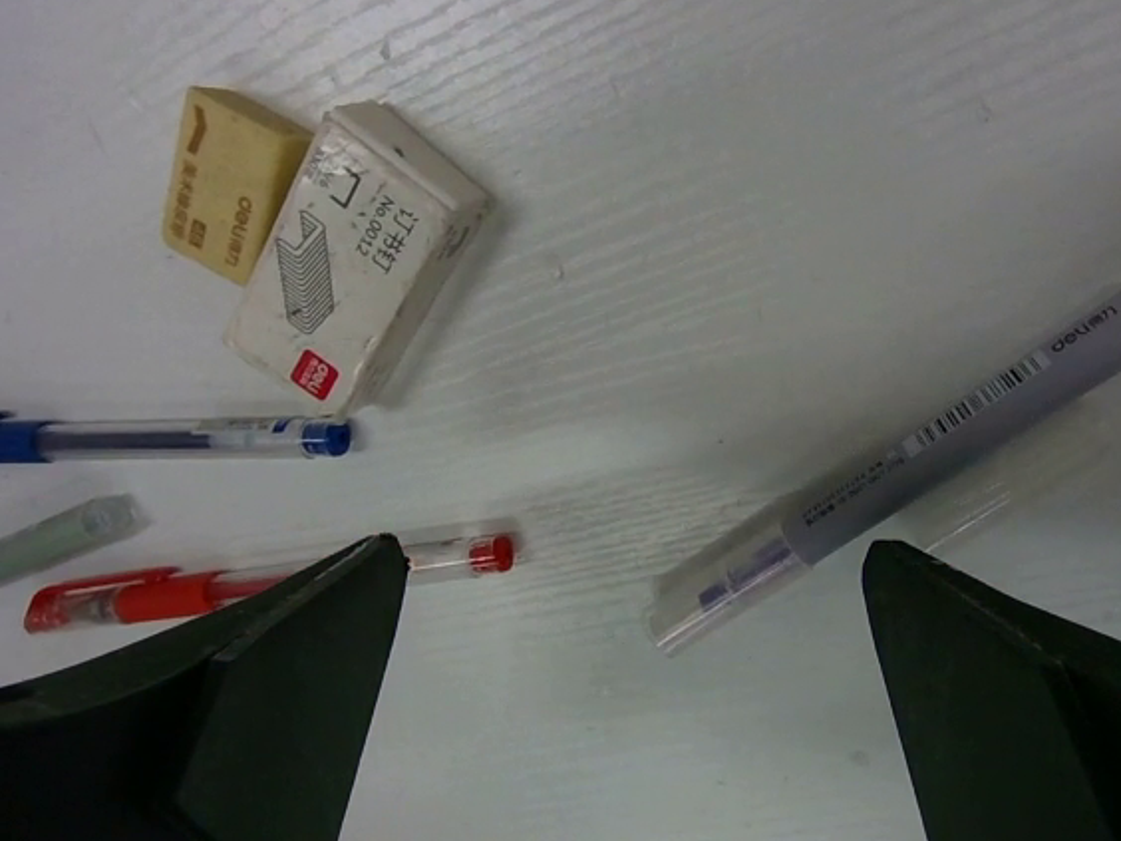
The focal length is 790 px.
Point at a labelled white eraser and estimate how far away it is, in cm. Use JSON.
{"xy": [378, 221], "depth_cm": 14.2}
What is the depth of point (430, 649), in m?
0.197
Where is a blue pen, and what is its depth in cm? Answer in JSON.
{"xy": [156, 440], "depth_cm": 18.6}
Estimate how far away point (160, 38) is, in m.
0.153
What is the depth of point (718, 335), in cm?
15.2
